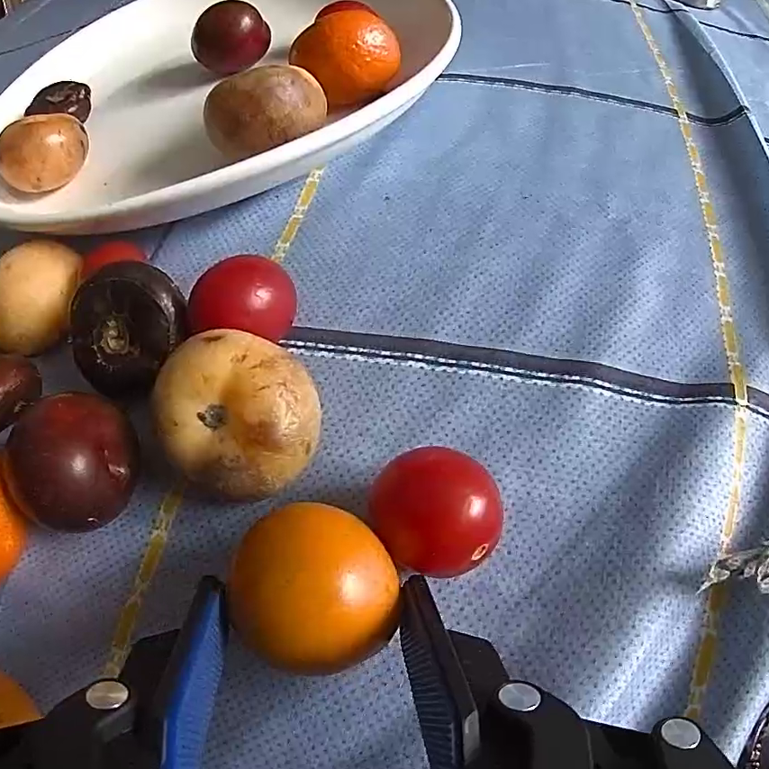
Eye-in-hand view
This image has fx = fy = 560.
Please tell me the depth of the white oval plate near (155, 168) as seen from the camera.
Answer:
21cm
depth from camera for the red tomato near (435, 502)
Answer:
12cm
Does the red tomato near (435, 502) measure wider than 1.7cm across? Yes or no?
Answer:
yes
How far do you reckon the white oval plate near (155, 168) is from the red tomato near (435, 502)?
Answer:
19cm
